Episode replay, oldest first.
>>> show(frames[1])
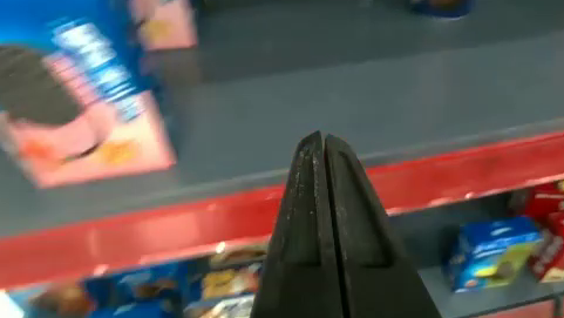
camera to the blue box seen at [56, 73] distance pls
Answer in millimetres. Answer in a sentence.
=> It's about 246 mm away.
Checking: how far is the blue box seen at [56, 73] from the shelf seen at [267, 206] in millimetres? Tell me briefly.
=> ~164 mm
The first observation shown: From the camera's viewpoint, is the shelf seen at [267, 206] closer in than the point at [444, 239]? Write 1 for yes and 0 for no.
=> 1
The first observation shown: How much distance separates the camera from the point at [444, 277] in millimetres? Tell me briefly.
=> Around 623 mm.
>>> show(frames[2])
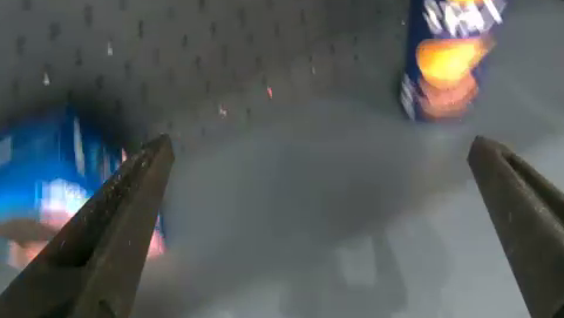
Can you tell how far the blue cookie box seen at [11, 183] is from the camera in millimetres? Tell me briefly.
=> Close to 229 mm.
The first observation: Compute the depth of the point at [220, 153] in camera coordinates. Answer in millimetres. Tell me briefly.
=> 312 mm or so.
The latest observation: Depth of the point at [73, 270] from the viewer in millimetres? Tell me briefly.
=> Depth: 77 mm.
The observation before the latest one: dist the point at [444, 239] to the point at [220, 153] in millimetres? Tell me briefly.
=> Somewhere around 504 mm.
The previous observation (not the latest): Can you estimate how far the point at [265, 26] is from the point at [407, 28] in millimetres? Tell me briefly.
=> Estimated: 159 mm.
